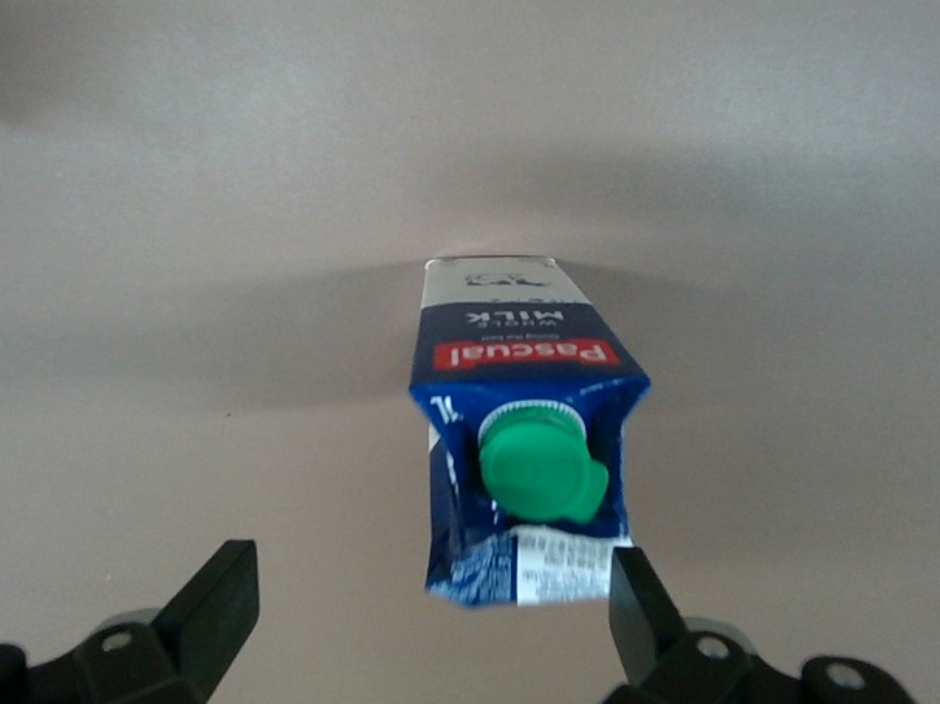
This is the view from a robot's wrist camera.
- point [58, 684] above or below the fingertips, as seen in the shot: below
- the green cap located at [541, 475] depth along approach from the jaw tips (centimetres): 0.5
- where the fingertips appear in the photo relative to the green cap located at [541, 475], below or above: below
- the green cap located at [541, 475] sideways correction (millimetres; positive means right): +29
